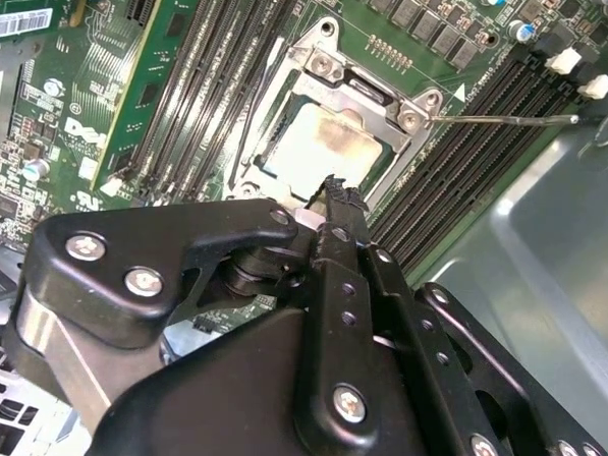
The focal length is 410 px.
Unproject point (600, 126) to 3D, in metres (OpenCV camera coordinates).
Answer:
(0.128, -0.044, 0.172)

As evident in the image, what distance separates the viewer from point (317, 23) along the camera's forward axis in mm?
164

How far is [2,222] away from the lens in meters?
0.221

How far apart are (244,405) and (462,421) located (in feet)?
0.124

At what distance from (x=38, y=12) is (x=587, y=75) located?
204 millimetres

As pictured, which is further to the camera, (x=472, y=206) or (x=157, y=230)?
(x=472, y=206)

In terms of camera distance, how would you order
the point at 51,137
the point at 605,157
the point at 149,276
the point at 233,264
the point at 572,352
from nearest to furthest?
1. the point at 149,276
2. the point at 233,264
3. the point at 572,352
4. the point at 605,157
5. the point at 51,137

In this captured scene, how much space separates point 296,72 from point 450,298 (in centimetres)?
11.4

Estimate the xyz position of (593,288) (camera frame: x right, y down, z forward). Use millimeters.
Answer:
(107, 22, 147)

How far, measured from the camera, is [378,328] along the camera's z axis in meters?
0.103

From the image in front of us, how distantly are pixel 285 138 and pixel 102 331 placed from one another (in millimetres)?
135

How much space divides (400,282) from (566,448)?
0.171 feet

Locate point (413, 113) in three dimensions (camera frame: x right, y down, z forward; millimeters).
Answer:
(49, -51, 181)

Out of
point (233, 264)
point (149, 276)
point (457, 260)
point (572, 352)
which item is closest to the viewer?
point (149, 276)

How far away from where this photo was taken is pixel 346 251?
0.119m

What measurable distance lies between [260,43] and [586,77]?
0.439 ft

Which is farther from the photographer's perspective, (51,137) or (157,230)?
(51,137)

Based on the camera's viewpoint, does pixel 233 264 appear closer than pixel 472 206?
Yes

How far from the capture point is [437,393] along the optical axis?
0.073 m

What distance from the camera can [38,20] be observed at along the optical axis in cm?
13.5

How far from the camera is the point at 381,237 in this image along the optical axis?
222 mm

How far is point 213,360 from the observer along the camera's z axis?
0.216 ft

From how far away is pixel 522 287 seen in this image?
17.4cm
